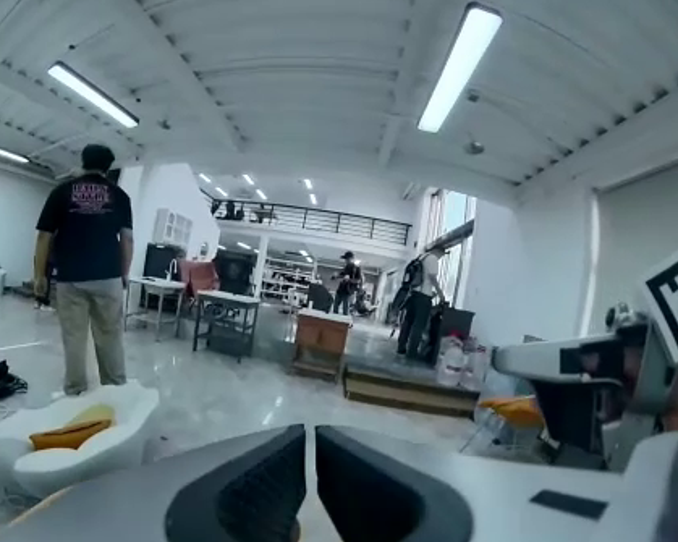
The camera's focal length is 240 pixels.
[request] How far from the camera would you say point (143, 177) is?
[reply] 3.27m
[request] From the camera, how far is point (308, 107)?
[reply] 2.44m
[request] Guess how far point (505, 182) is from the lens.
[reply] 3.13m
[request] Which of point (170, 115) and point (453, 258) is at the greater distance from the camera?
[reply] Point (453, 258)
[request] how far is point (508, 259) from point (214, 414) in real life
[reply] 4.05m
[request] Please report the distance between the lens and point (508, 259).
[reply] 3.27m
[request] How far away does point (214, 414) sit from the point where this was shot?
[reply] 1.53m
